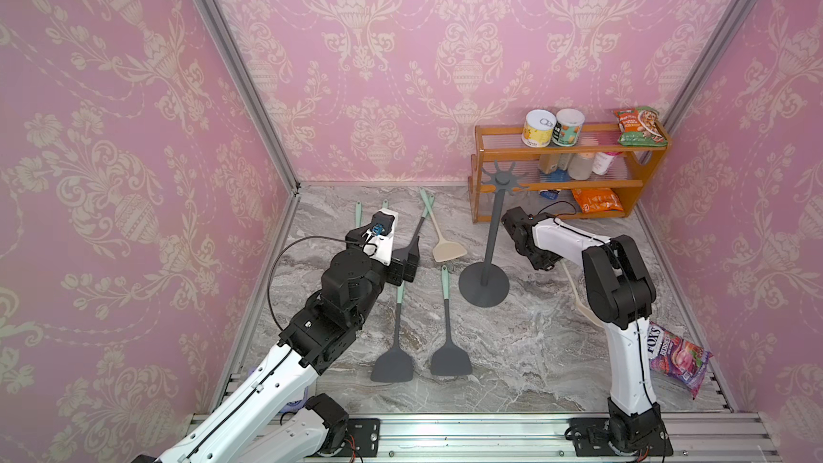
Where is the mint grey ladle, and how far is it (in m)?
(395, 364), 0.855 m
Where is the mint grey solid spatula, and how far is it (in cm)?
(452, 359), 83.5 cm
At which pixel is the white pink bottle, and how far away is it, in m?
(603, 159), 0.985 m
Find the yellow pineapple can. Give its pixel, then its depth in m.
(537, 132), 0.874 m
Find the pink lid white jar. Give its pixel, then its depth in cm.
(581, 165), 100.7 cm
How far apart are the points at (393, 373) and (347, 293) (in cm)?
39.3
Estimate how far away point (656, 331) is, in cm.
87.2
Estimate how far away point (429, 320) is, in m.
0.92
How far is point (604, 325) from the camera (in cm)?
61.8
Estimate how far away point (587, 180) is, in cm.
102.6
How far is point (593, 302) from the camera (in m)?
0.61
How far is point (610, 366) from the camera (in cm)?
66.5
